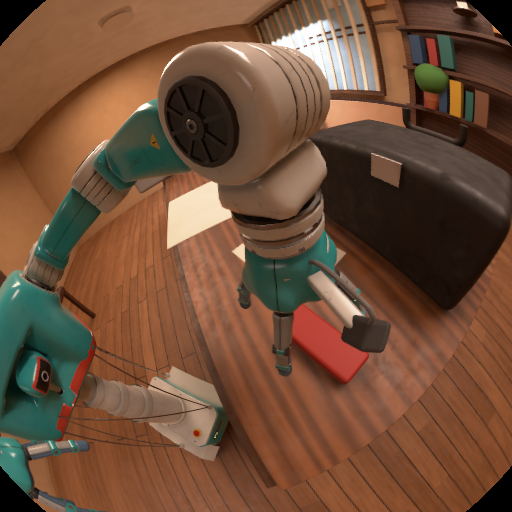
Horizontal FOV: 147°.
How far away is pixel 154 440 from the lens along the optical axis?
780mm

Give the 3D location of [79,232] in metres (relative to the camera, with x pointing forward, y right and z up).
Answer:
(0.256, -0.315, 0.042)

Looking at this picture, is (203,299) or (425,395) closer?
(203,299)

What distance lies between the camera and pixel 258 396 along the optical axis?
32.4 cm

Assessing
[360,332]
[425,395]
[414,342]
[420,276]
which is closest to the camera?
[360,332]

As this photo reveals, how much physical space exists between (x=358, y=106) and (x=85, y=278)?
5.037 meters

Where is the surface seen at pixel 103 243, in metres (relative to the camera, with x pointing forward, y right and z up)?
(2.998, -2.880, 0.236)

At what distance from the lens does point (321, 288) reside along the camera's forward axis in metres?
0.119

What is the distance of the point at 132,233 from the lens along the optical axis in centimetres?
278.0

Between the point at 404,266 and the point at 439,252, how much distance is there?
115mm

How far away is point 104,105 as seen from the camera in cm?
226.5

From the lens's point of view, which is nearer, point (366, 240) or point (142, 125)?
point (142, 125)

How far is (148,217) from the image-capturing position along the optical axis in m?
2.983

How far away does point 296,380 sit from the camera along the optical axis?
1.079ft

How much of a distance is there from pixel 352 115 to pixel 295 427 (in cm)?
359.3

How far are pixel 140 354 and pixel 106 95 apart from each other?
443.9cm

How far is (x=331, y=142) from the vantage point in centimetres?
39.5

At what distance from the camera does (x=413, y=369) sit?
25.9 centimetres

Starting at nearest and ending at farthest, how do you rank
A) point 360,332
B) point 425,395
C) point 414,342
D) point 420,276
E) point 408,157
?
point 360,332 < point 408,157 < point 414,342 < point 420,276 < point 425,395

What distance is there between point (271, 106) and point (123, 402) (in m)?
0.823

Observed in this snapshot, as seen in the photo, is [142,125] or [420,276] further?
[420,276]

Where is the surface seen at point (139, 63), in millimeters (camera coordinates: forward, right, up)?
(2059, -2247, 3713)
